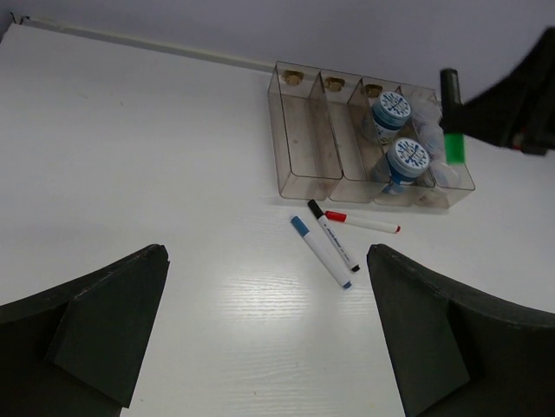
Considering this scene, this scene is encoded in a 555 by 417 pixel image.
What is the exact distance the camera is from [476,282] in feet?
1.727

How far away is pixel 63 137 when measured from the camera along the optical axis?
45.9 cm

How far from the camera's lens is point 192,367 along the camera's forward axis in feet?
1.201

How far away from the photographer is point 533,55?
0.283 metres

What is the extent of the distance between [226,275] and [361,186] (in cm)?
23.1

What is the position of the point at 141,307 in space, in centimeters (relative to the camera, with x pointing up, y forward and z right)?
(-3.5, 12.5, -5.1)

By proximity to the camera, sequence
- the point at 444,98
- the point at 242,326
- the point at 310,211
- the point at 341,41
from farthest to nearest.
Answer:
the point at 341,41 > the point at 310,211 > the point at 242,326 > the point at 444,98

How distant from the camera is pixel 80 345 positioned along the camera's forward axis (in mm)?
87

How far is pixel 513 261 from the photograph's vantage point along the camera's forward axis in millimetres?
570

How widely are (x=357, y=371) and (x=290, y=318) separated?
4.04 inches

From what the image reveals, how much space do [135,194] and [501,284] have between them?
0.570 meters

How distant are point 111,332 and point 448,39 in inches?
29.89

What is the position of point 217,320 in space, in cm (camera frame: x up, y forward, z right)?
(-12.5, 39.7, -7.4)

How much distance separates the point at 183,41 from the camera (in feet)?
2.033

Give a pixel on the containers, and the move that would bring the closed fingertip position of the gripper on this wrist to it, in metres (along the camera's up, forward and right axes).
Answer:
[303, 148], offset (0.125, 0.418, 0.046)

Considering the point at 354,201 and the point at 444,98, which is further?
the point at 354,201

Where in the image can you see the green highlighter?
(455, 149)

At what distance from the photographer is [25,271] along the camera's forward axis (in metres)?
0.367

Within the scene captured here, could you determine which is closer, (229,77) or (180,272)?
(180,272)
